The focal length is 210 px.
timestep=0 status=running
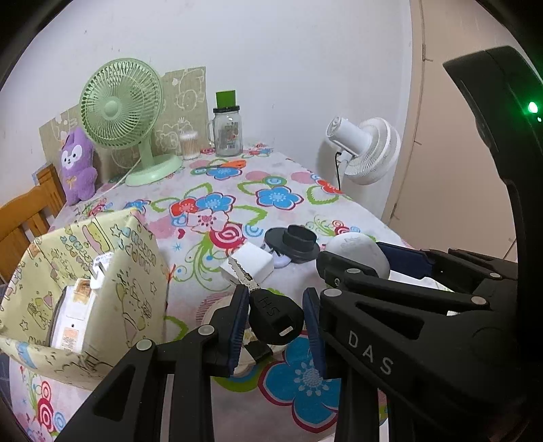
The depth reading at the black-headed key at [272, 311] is 0.11 m.
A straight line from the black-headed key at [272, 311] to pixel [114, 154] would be 0.68 m long.
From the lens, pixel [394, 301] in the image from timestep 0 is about 0.07 m away.
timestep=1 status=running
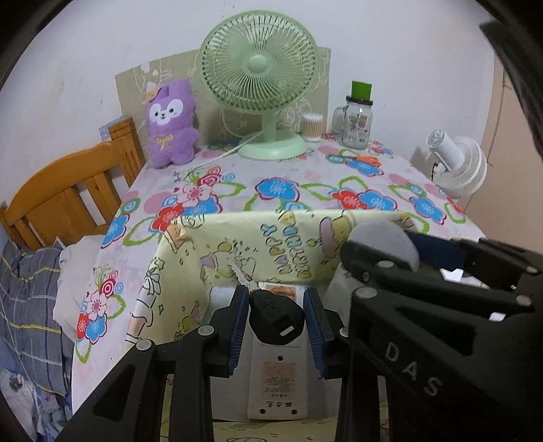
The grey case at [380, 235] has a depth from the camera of 0.12 m.
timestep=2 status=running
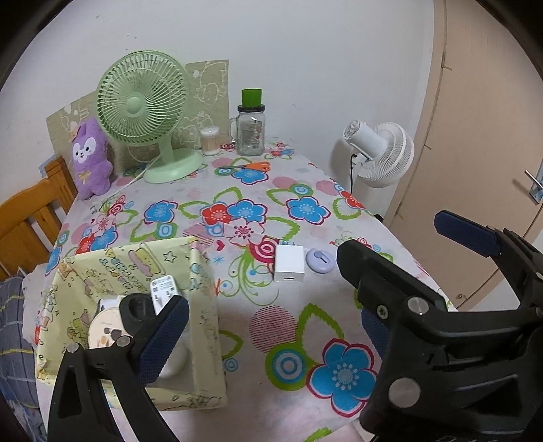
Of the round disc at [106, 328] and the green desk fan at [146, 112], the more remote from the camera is the green desk fan.
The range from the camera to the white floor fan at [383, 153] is 0.66 m.
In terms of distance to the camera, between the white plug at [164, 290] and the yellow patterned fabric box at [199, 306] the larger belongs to the white plug.
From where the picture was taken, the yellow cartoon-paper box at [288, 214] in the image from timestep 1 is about 0.15 m away.
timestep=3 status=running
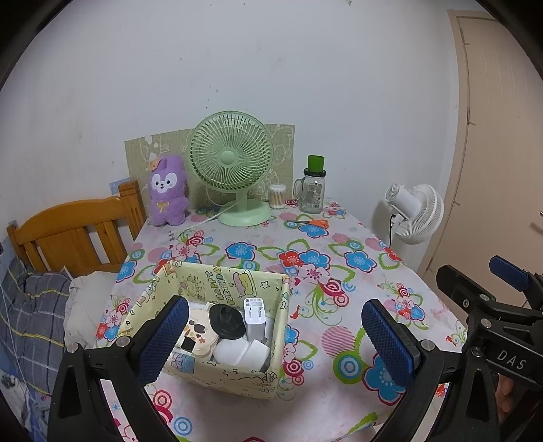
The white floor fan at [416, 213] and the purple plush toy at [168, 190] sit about 0.95 m from each other.
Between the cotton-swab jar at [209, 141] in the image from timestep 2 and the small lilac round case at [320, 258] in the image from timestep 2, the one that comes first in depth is the small lilac round case.
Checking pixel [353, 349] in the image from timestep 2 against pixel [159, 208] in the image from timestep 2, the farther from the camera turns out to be pixel [159, 208] in the image from timestep 2.
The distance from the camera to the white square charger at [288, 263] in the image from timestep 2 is 0.27 m.
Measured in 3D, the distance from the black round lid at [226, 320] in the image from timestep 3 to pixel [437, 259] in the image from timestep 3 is 1.45 m.
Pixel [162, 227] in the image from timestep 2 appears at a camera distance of 0.34 m.
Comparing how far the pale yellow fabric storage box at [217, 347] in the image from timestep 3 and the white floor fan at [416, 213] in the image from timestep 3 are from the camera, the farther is the white floor fan.
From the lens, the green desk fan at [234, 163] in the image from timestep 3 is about 0.47 m away.
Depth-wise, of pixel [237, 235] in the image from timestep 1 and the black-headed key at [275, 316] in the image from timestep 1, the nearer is the black-headed key at [275, 316] in the image from timestep 1.
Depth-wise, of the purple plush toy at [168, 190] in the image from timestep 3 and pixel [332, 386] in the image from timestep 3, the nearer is pixel [332, 386] in the image from timestep 3.
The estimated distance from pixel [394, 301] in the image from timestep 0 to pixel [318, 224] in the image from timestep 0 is 0.24 m.
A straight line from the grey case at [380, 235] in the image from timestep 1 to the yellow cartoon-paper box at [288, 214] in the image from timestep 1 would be 0.07 m long.
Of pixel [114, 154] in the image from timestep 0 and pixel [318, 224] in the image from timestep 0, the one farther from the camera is pixel [114, 154] in the image from timestep 0.
